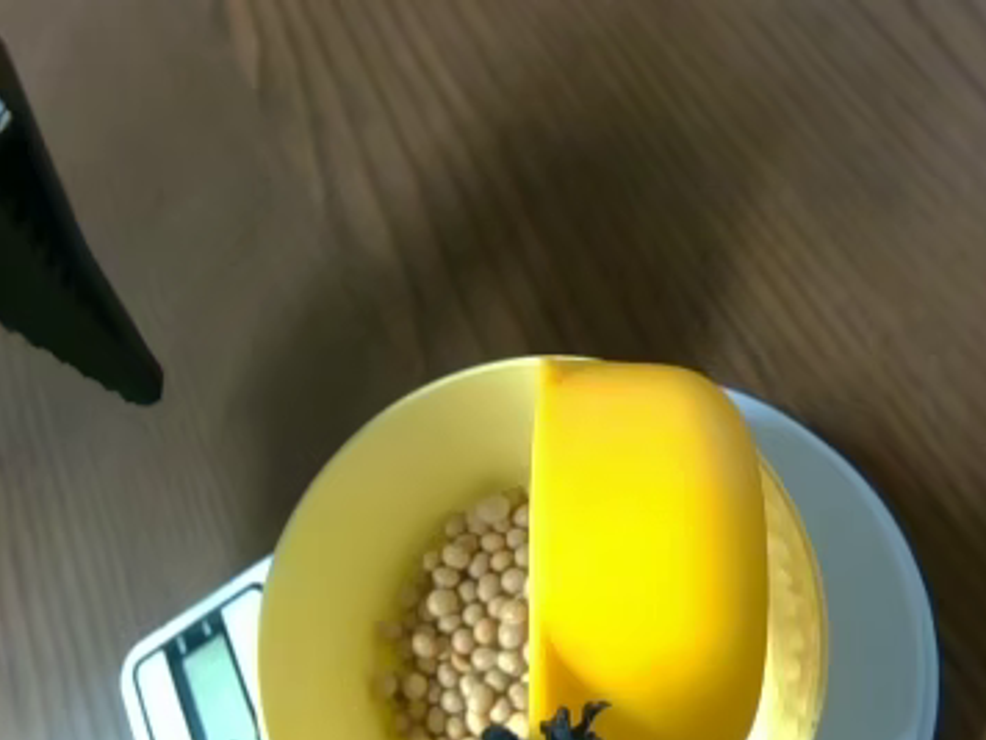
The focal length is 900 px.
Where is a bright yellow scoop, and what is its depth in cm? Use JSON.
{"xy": [649, 583], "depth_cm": 11.3}
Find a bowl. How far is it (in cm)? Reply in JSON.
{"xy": [441, 453], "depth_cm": 21.2}
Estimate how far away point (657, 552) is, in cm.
11.4
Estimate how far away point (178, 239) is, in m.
0.355
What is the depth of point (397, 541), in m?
0.219
